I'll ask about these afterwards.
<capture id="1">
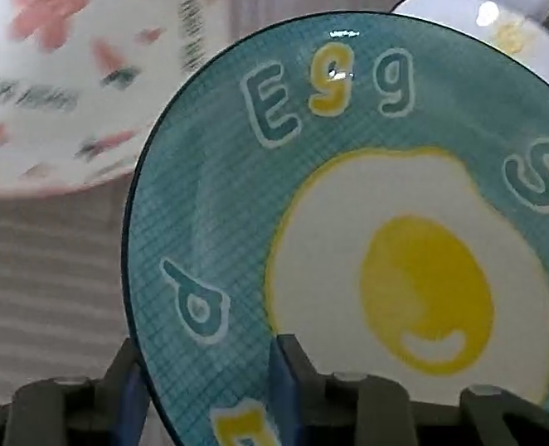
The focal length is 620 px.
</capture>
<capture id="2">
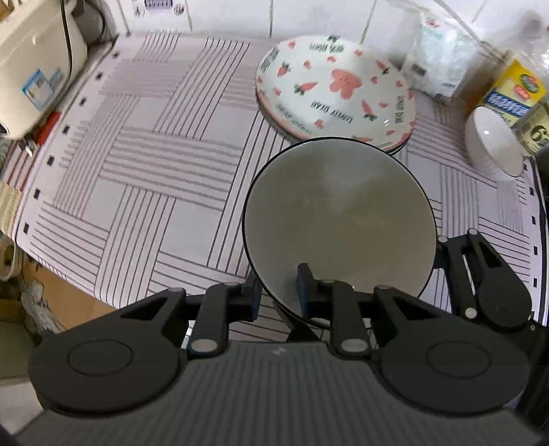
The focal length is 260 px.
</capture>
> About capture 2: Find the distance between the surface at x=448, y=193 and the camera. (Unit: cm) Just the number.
28.4
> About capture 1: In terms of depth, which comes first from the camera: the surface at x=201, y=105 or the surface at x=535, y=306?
surface at x=201, y=105
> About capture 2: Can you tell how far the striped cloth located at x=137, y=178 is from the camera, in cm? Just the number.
27.2
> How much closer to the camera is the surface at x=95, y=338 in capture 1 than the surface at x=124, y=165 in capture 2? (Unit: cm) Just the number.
3.9
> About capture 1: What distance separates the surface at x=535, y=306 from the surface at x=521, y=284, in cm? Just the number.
0.9
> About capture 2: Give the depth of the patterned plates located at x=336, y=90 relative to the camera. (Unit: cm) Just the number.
29.7
